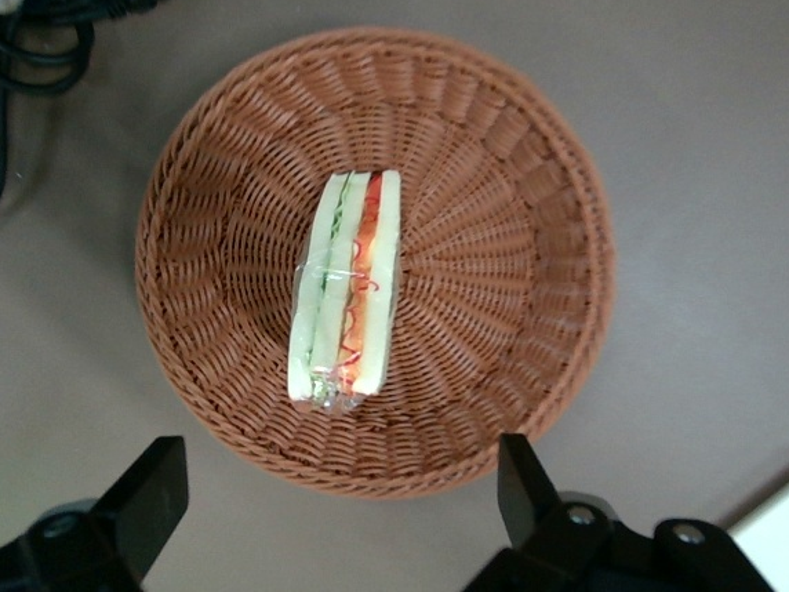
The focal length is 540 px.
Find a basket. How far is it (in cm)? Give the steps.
Location: (519, 137)
Endpoints: (136, 238), (612, 288)
Apparent size = √((612 - 136)² + (288 - 238)²) = 479 px
Actual size ≈ 29.1 cm
Distance = focal length × actual size / apparent size = 540 × 29.1 / 479 = 32.8 cm
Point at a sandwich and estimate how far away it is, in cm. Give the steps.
Location: (342, 289)
Endpoints: (294, 284), (397, 294)
Apparent size = √((397 - 294)² + (294 - 284)²) = 103 px
Actual size ≈ 5.7 cm
Distance = focal length × actual size / apparent size = 540 × 5.7 / 103 = 29.9 cm
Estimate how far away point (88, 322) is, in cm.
39.0
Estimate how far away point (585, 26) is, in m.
0.36
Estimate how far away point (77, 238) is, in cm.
38.0
